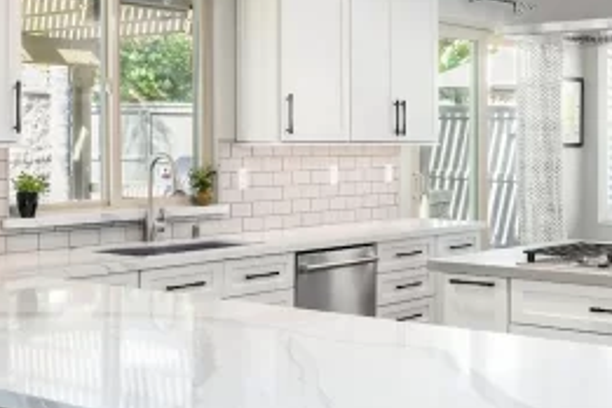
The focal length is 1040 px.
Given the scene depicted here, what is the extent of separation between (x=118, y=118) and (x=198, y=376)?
306 centimetres

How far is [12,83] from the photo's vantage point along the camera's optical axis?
398 centimetres

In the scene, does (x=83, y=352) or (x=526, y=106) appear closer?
(x=83, y=352)

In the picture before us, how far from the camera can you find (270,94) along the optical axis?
501 cm

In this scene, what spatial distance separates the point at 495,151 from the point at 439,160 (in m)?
0.64

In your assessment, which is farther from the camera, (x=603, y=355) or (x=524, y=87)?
(x=524, y=87)

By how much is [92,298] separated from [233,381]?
1.10 m

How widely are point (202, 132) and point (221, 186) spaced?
0.91 ft

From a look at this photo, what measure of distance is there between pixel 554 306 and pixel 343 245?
4.95 feet

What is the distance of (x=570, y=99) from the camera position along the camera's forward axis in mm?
7774

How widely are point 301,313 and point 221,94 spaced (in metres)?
2.68

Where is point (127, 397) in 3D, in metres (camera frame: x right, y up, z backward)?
(-0.28, -0.31, -1.77)

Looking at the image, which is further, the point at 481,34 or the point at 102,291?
the point at 481,34

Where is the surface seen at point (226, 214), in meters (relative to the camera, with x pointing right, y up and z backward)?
(-0.38, -0.05, -5.14)

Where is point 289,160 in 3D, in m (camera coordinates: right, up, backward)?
(-0.08, 0.23, -5.52)

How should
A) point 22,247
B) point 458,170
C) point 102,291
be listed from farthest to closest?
point 458,170 > point 22,247 > point 102,291

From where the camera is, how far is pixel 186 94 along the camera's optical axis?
5.09 m

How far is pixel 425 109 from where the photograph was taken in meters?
5.82

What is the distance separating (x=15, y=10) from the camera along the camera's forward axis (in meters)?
3.96

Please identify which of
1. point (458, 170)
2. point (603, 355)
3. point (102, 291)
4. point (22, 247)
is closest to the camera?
point (603, 355)

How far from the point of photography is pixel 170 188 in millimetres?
5037

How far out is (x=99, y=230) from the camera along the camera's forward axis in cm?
472

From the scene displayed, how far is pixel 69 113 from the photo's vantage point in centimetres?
466
